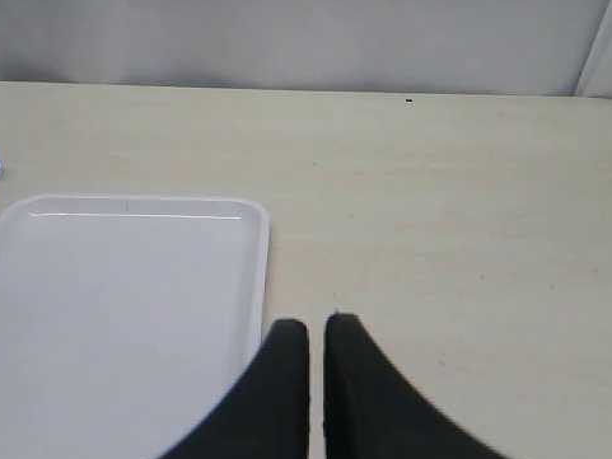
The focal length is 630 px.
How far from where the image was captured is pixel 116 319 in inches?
15.80

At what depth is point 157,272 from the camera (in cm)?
44.2

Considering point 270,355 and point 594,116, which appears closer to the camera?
point 270,355

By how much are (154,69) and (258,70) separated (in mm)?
123

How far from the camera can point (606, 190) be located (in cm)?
54.9

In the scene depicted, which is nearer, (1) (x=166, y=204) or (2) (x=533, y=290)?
(2) (x=533, y=290)

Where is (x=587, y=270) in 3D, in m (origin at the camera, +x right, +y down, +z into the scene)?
(0.200, 0.029, 0.455)

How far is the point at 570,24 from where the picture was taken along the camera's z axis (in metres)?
0.669

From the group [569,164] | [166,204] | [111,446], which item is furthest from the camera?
[569,164]

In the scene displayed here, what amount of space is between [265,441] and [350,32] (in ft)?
2.174

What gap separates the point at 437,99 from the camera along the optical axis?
70.5cm

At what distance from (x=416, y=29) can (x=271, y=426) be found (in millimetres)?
662

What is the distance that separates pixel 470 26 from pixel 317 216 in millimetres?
316

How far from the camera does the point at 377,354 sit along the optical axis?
98 mm

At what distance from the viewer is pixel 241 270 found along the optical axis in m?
0.443

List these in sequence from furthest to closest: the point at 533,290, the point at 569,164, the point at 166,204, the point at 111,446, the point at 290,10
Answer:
1. the point at 290,10
2. the point at 569,164
3. the point at 166,204
4. the point at 533,290
5. the point at 111,446

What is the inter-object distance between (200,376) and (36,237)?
19.5 centimetres

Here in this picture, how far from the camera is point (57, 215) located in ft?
1.629

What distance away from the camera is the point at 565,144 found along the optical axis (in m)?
0.619

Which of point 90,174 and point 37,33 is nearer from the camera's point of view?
point 90,174

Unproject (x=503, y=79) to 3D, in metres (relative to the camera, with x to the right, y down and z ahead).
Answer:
(0.221, -0.168, 0.709)

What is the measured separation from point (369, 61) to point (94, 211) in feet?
1.187

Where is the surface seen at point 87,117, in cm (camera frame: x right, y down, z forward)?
(-22.8, -11.6, 64.7)
